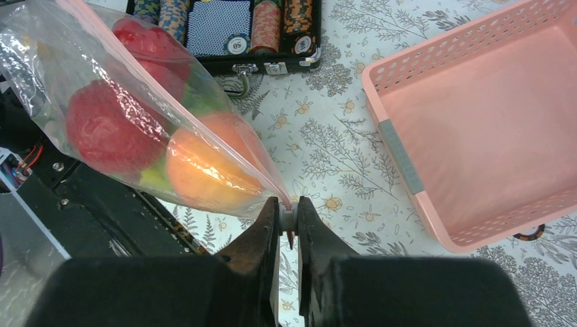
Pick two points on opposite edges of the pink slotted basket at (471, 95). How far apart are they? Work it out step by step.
Actual size ~ 21.1 cm
Edge pixels: (460, 26), (542, 223)
Size in pixels = sqrt((542 - 460)**2 + (223 - 26)**2) = 213 px
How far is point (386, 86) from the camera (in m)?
0.37
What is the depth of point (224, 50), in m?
0.41
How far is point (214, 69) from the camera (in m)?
0.41
